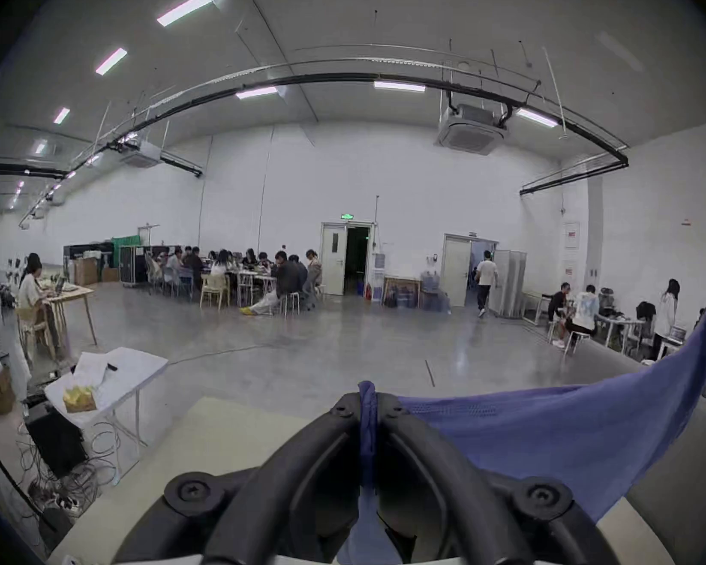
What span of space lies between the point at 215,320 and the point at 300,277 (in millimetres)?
1844

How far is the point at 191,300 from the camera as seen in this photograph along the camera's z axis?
4970mm

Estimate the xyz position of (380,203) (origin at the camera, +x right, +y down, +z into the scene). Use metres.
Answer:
(0.758, -2.246, 6.676)

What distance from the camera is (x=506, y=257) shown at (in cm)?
563.8

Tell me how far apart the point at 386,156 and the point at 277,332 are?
5.68m

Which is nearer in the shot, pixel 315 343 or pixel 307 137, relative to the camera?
pixel 315 343

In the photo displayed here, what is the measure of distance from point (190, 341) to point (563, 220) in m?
10.12

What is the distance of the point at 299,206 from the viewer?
6.86m

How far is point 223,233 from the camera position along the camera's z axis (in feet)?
23.34

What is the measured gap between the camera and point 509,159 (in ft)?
19.92

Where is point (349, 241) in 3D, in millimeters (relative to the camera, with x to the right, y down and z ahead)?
(-109, -1238, 7215)

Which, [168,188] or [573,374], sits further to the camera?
[168,188]

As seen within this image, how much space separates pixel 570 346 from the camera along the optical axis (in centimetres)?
330.7

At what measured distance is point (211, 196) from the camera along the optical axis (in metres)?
7.00

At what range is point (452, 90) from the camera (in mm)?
2421

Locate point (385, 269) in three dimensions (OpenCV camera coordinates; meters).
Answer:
(0.922, -0.363, 6.859)

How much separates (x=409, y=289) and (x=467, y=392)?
4266 millimetres

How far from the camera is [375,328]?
4.36 metres

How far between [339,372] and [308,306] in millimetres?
2917

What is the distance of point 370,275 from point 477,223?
3583 millimetres
